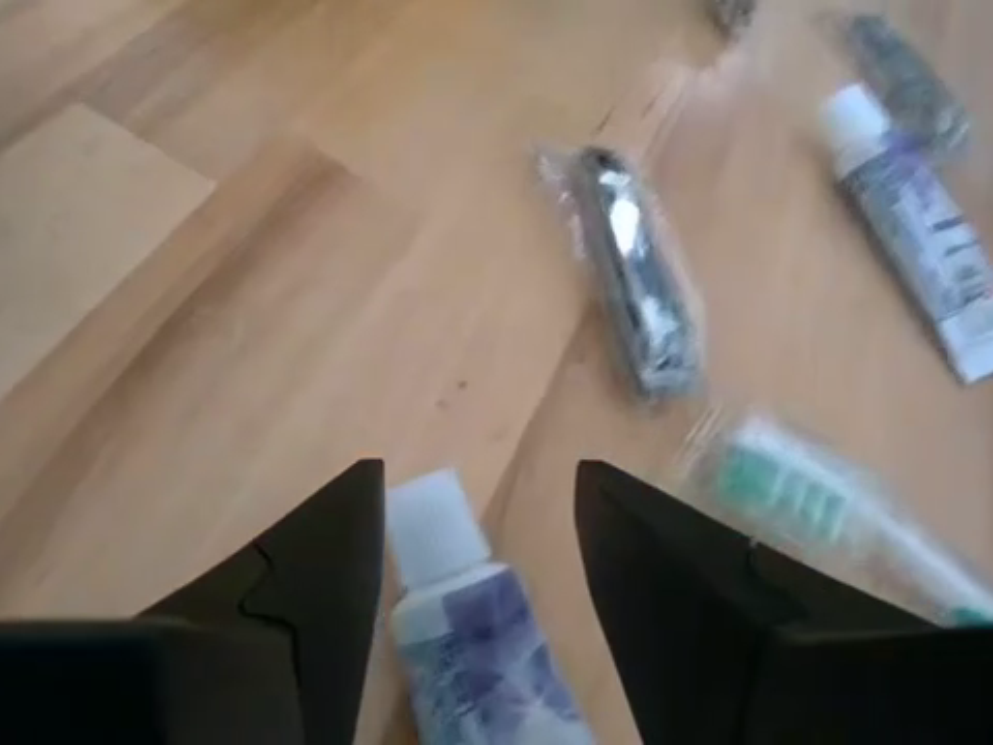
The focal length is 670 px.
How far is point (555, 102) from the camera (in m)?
0.210
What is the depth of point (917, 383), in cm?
19.7
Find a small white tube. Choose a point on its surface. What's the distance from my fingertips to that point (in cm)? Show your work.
Where the fingertips would meet: at (485, 495), depth ≈ 11.0 cm
Small white tube: at (460, 619), depth ≈ 11.8 cm
Forward = object depth − fingertip depth = 11.8 − 11.0 = 0.8 cm
Right of the fingertips ≈ -0.4 cm
Down from the fingertips ≈ 2.3 cm
Straight-line distance = √(forward² + right² + down²) = √(0.8² + (-0.4)² + 2.3²) = 2.5 cm
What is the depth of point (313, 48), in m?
0.192
